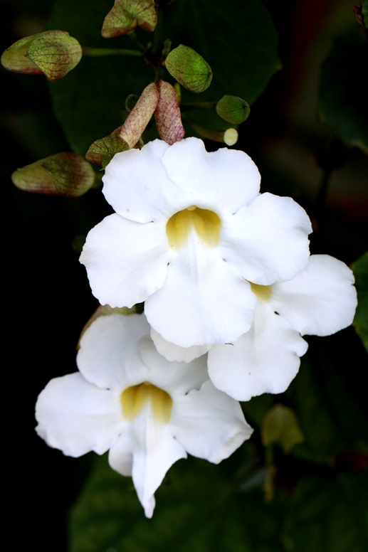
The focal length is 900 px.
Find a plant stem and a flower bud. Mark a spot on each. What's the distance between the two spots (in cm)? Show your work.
Plant stem: at (109, 52), depth ≈ 28.6 cm
Flower bud: at (56, 176), depth ≈ 27.8 cm
Difference in the image plane ≈ 4.3 cm
Depth difference = 28.6 − 27.8 = 0.8 cm
Straight-line distance = √(difference in the image plane² + depth difference²) = √(4.3² + 0.8²) = 4.4 cm
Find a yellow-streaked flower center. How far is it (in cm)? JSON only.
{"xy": [196, 223], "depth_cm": 27.7}
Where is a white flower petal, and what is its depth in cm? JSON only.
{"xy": [147, 456], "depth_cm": 29.5}
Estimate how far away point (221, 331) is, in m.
0.258
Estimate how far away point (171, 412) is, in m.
0.305
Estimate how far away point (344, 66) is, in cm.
35.8
